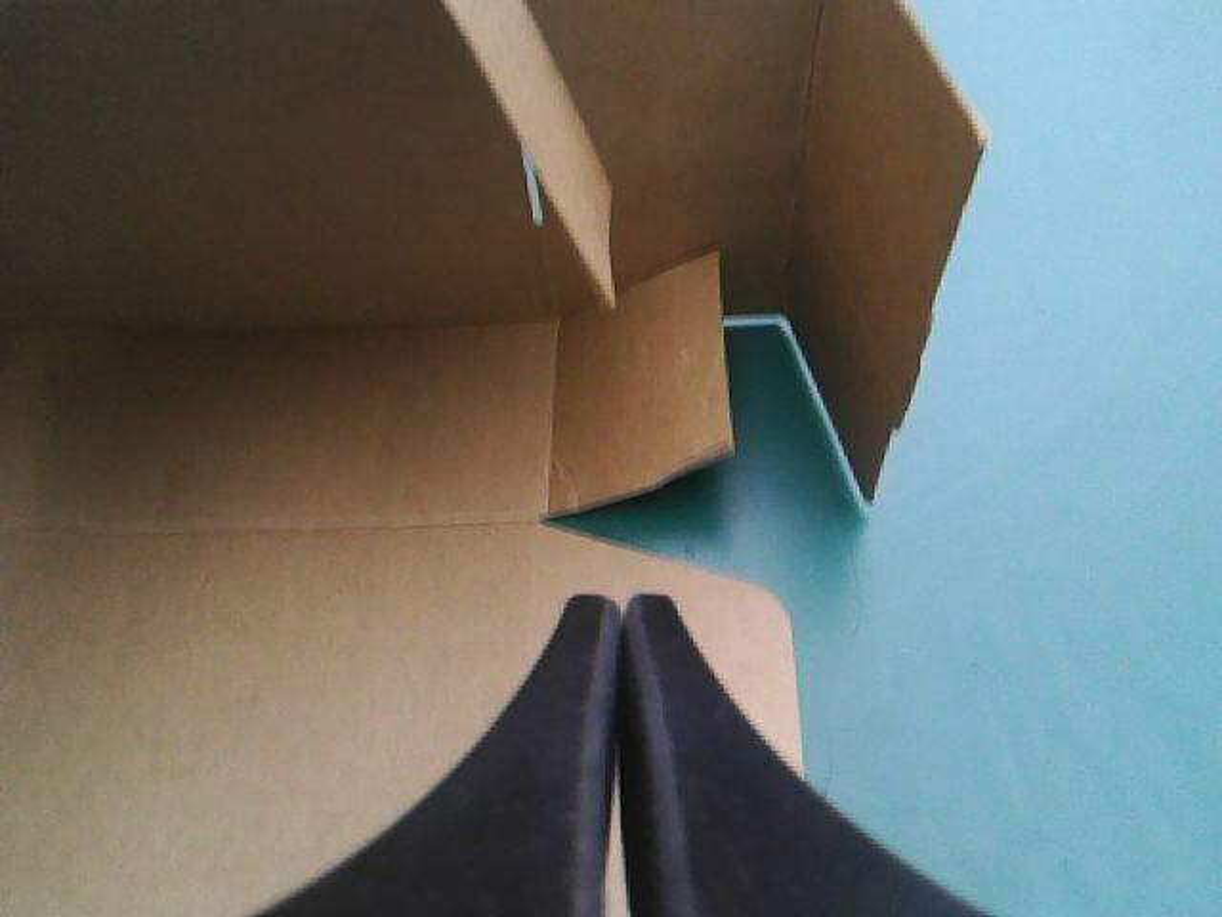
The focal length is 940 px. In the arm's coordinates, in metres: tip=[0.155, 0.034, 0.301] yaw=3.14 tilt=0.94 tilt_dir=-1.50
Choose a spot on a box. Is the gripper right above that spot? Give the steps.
Box: at (325, 344)
Where the gripper would land: (674, 888)
Offset right in the picture ≈ -0.153 m
Offset up in the picture ≈ 0.222 m
Picture right, in the arm's axes = (cos(yaw), sin(yaw)) = (cos(3.14), sin(3.14)) = (-1.000, 0.002)
Picture up, in the arm's axes = (-sin(yaw), cos(yaw)) = (-0.002, -1.000)
Move = offset right × picture right + offset up × picture up = -0.153 × (-1.000, 0.002) + 0.222 × (-0.002, -1.000) = (0.153, -0.222) m
Target = tip + move = (0.155, 0.034) + (0.153, -0.222) = (0.308, -0.188) m
Length of the move = √(0.153² + (-0.222)²) = 0.270 m
Lined up (within 0.02 m)? 0.270 ≥ 0.02, so no
